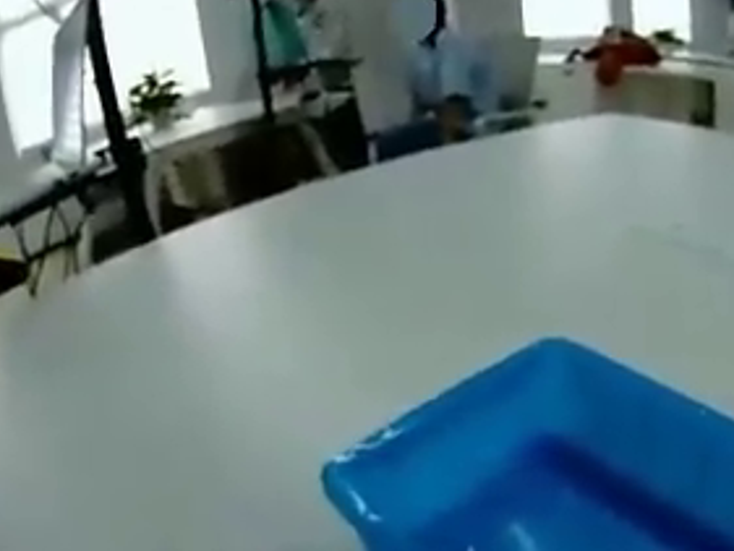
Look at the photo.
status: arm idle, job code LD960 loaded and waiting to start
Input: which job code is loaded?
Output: the loaded job code is LD960.
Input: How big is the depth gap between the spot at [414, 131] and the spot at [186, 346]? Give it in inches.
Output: 71.2 inches
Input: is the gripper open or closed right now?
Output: can't tell, gripper isn't in view
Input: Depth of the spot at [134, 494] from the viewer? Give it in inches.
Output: 10.2 inches
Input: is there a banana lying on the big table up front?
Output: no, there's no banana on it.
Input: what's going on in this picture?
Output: it's a tilted, blurry view of a bright room with a shiny blue tray on a big pale tabletop, and windows, a plant and some clutter in the background.
